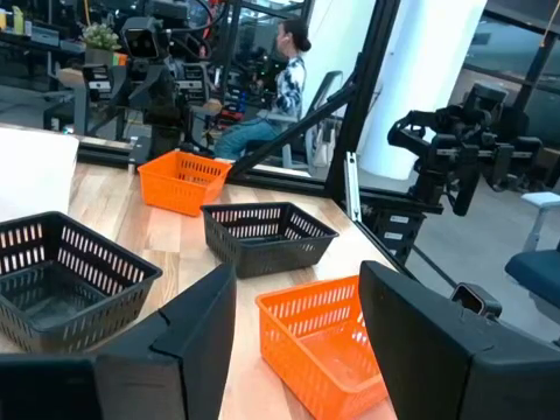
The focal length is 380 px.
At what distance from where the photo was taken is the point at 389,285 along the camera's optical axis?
0.088 m

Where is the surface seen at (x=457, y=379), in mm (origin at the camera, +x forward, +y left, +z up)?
(62, -29, -28)

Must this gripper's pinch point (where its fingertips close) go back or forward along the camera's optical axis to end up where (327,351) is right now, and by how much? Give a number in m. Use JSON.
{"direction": "forward", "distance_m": 0.259}

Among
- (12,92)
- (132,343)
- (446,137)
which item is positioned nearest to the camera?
(132,343)

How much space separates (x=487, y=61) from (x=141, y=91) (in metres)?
4.701

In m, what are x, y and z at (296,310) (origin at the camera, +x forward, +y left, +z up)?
(0.361, -0.016, -0.096)

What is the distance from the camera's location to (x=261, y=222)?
566 mm

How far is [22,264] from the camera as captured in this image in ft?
1.186

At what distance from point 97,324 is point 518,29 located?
199.41 inches

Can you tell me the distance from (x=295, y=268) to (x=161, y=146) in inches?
14.86

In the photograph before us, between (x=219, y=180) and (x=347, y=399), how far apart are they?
1.383 feet

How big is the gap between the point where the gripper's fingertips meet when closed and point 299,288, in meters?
0.254

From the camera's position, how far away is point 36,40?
133.22 inches

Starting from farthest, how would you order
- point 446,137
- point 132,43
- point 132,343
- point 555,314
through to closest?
point 555,314, point 446,137, point 132,43, point 132,343

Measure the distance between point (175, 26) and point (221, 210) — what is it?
30.5 centimetres

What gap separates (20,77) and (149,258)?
4.359 metres

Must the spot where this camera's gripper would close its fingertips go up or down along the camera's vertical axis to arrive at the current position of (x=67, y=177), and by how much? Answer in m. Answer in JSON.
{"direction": "up", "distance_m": 0.060}

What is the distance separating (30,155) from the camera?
1.488ft

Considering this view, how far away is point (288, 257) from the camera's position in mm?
481

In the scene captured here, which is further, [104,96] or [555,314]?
[555,314]

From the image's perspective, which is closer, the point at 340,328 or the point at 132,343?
the point at 132,343

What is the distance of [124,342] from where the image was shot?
6.0cm

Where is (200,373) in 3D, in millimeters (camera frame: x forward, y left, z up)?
(66, 14, -29)

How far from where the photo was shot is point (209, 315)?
0.072m

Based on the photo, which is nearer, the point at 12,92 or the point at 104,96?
the point at 104,96

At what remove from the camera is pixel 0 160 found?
0.434 meters

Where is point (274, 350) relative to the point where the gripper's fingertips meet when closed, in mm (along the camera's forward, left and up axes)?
(209, 10, -99)
